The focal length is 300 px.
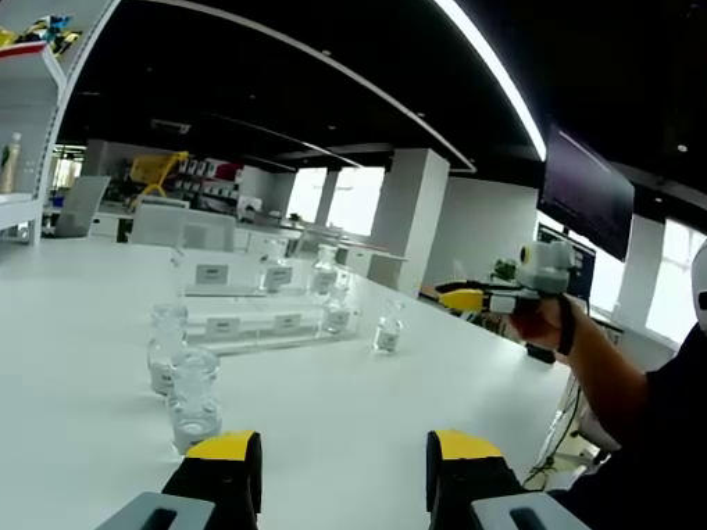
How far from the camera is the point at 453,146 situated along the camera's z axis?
13.839 ft

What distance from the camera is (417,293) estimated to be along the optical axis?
489.6 centimetres

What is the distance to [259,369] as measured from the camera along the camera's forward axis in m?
0.35

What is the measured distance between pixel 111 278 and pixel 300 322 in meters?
0.46

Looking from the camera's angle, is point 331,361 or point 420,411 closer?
point 420,411

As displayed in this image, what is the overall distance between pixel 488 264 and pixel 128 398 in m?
5.20

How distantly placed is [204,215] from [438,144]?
415.2 cm

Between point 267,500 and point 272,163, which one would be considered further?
point 272,163

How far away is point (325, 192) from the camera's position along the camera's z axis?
5.45 metres

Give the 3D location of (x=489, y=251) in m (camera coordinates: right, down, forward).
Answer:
(2.367, -0.265, 4.730)

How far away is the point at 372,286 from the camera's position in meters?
1.18

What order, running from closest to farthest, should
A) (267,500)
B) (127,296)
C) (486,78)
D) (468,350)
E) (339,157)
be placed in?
(267,500) < (127,296) < (468,350) < (486,78) < (339,157)

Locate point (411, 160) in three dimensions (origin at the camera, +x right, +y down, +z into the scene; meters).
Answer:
(0.956, -1.726, 4.543)

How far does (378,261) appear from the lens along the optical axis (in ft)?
14.40

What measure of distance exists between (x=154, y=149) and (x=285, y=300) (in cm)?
610.7

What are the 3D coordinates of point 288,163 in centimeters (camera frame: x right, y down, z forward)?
(-126.5, -203.2, 546.2)

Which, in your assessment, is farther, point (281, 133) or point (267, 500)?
point (281, 133)

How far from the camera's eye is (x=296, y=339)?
1.494 ft

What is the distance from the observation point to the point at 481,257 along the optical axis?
482.0 cm

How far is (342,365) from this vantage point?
421 mm

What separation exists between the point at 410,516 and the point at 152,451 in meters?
0.22

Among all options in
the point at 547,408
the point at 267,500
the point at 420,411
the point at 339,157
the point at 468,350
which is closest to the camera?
the point at 267,500

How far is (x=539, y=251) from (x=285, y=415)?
0.36 metres
